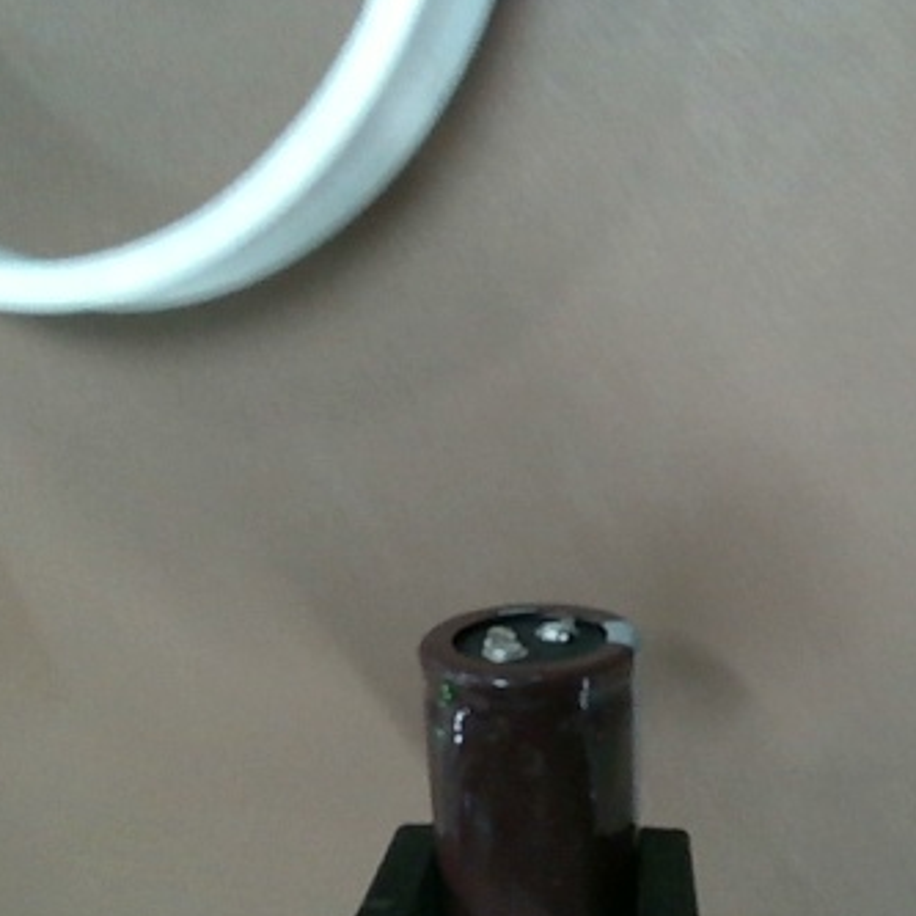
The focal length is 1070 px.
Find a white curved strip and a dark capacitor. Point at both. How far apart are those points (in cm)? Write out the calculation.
White curved strip: at (226, 240), depth ≈ 16.8 cm
Dark capacitor: at (529, 859), depth ≈ 13.8 cm
Difference in the image plane ≈ 10.1 cm
Depth difference = 16.8 - 13.8 = 3.0 cm
Straight-line distance = sqrt(difference in the image plane^2 + depth difference^2) = sqrt(10.1^2 + 3.0^2) = 10.5 cm
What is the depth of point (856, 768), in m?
0.184
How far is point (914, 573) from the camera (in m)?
0.175
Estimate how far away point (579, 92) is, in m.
0.174
